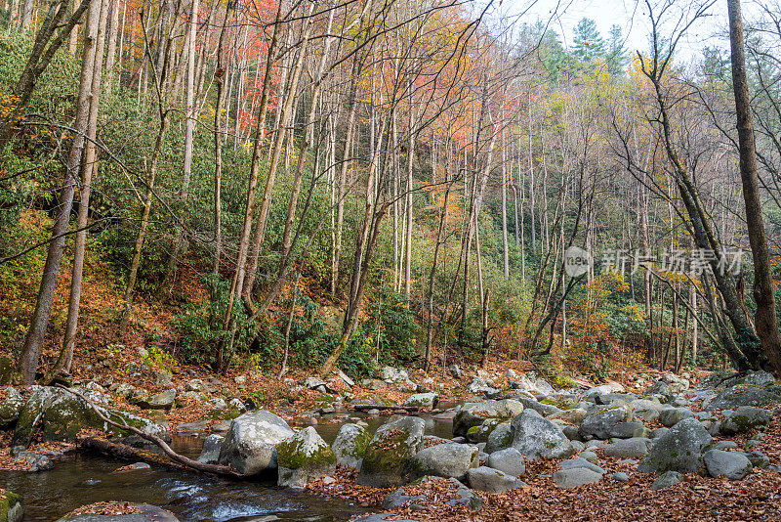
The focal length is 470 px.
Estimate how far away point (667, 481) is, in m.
4.219
